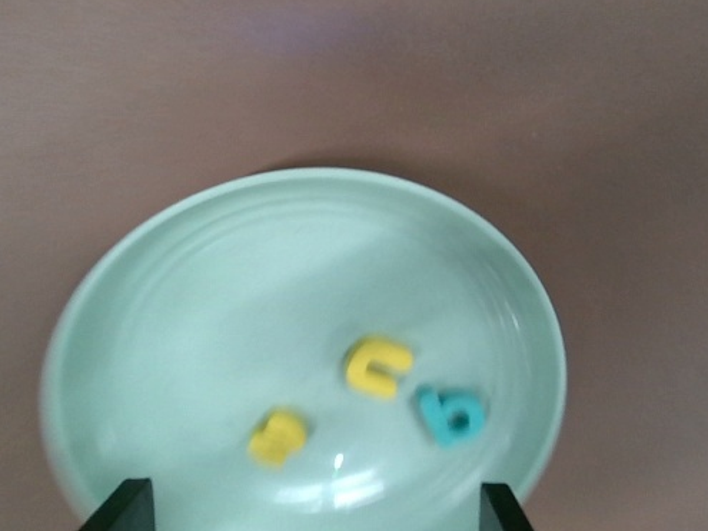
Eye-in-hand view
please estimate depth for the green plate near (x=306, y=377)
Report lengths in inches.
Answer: Close to 9.1 in.
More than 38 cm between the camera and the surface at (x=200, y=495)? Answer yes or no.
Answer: no
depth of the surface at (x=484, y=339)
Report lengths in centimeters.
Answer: I'd say 22.9 cm.
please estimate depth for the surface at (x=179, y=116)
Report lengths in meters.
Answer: 0.193 m.
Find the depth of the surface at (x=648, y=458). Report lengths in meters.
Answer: Around 0.267 m.
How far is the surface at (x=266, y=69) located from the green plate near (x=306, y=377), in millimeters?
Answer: I get 120 mm.
